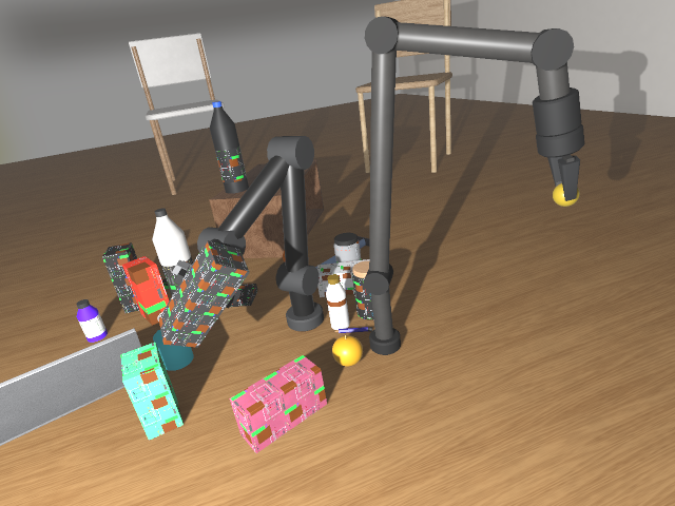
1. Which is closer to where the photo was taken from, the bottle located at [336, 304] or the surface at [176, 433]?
surface at [176, 433]
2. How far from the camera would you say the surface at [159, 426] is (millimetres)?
855
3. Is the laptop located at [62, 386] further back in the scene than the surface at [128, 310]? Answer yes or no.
No.
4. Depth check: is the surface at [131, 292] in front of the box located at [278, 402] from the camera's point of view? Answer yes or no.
No.
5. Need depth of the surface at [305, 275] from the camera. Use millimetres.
1062
